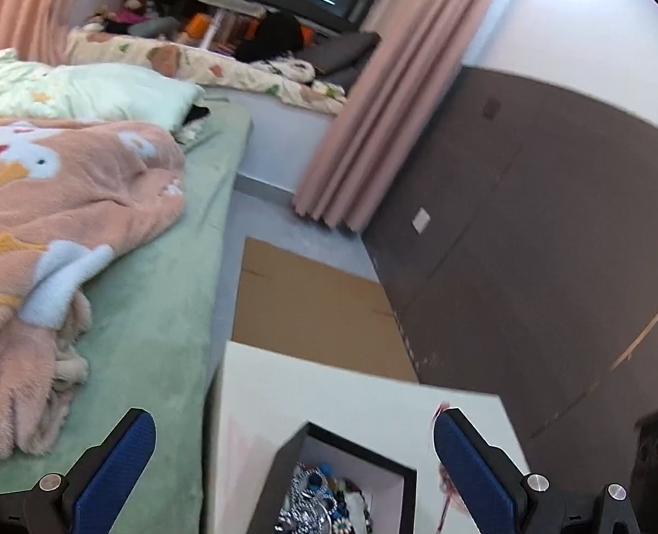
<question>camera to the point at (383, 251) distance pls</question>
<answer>1664 millimeters.</answer>
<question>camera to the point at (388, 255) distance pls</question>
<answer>1619 millimeters.</answer>
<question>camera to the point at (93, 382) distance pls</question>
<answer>205 millimeters.</answer>
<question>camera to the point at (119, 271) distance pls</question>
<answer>315 millimeters.</answer>
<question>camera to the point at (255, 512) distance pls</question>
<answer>187 millimeters.</answer>
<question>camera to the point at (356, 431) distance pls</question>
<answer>300 millimeters.</answer>
